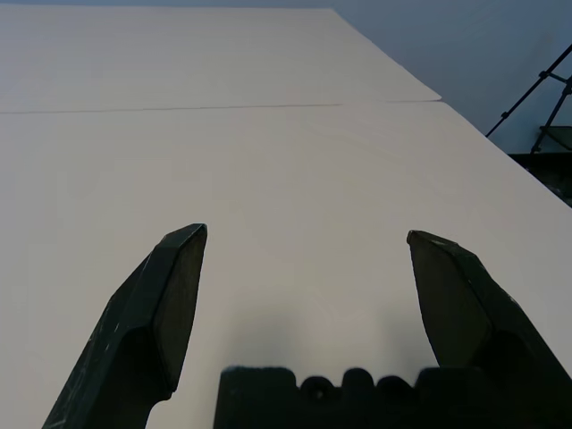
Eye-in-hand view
Q1. Say how far the spot at (x=432, y=288) is from the spot at (x=88, y=412).
1) 0.189 m
2) 0.093 m
A1. 2

Q2. Say how far the spot at (x=389, y=397) is from the spot at (x=115, y=373).
1) 0.050 m
2) 0.030 m
3) 0.018 m
A2. 1

Q3. Say how far the spot at (x=479, y=377) is from the spot at (x=264, y=382).
1) 0.020 m
2) 0.037 m
A3. 2

Q4. If I'm looking through this camera, how far away is the spot at (x=115, y=373)?
1) 0.118 m
2) 0.037 m
3) 0.066 m
4) 0.211 m
A4. 3

Q5. Camera-to-spot at (x=88, y=412) range?
1) 0.057 m
2) 0.105 m
A5. 1

Q6. what is distance of the spot at (x=121, y=305) to the camera
1) 0.769 m
2) 0.360 m
3) 0.169 m
4) 0.079 m
A6. 4

